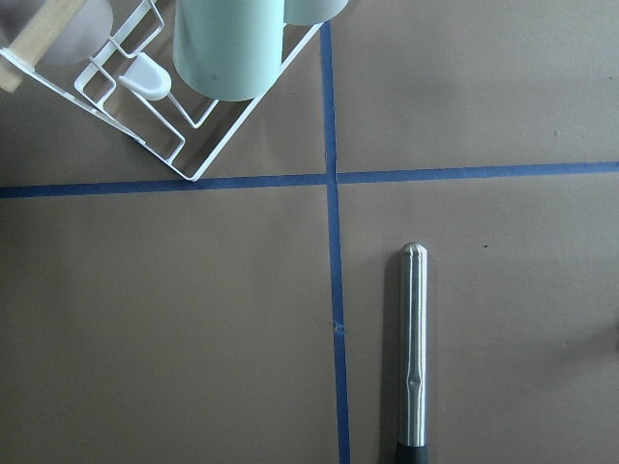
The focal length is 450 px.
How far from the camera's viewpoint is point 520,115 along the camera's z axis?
15.96 inches

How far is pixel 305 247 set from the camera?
0.40 metres

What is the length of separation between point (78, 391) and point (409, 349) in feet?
0.96

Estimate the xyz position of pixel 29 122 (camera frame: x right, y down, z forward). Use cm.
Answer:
(-24.6, -9.9, 39.4)

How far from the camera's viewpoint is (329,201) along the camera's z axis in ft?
1.32

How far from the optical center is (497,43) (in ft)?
1.33

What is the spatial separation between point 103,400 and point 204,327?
0.358ft

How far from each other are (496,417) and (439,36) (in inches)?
13.65

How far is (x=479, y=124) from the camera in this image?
1.327ft

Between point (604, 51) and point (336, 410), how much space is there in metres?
0.41

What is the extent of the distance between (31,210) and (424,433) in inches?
15.48

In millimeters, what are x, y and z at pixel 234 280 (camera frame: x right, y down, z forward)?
(-67, 41, 399)

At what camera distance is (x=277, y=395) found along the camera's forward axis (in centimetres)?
40.0

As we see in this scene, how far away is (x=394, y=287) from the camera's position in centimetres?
40.2

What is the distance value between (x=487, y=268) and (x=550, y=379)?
116 millimetres

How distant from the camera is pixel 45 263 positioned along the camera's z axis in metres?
0.39

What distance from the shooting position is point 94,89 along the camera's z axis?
0.39 metres

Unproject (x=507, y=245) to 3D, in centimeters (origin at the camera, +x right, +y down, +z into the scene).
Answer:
(17.8, 0.9, 40.5)
